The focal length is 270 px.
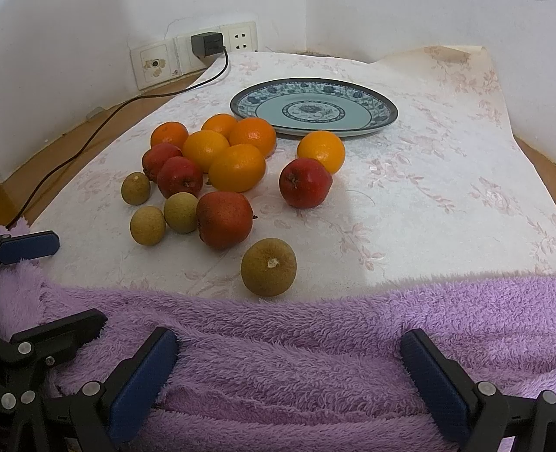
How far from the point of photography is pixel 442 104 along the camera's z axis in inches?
13.20

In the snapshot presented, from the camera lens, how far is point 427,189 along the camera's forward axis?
0.182 m

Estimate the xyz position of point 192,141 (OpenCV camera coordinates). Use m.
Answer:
(-0.065, -0.065, 0.190)

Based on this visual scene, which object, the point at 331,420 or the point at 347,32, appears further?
the point at 347,32

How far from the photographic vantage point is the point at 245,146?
17.3cm

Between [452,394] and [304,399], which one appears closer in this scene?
[452,394]

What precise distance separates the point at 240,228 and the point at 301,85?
0.268 metres

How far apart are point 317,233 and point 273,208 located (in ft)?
0.113

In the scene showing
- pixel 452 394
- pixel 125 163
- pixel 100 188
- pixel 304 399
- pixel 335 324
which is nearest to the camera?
pixel 452 394

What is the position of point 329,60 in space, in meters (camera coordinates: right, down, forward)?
(0.092, -0.316, 0.429)

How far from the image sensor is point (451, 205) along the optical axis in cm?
17.0

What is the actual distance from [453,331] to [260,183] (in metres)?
0.153

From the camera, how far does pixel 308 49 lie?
1.910 ft

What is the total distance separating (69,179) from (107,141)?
7.7 centimetres

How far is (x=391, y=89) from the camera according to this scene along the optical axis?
362mm

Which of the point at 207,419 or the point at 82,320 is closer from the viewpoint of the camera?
the point at 207,419

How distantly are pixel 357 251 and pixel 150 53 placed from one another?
1.673 feet

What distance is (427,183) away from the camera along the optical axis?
188mm

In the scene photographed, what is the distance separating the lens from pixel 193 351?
0.097 metres

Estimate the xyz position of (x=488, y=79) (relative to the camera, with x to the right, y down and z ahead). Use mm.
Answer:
(337, -257, 288)

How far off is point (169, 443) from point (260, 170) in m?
0.157

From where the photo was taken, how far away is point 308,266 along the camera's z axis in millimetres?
140

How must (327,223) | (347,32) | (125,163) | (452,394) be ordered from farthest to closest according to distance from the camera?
1. (347,32)
2. (125,163)
3. (327,223)
4. (452,394)
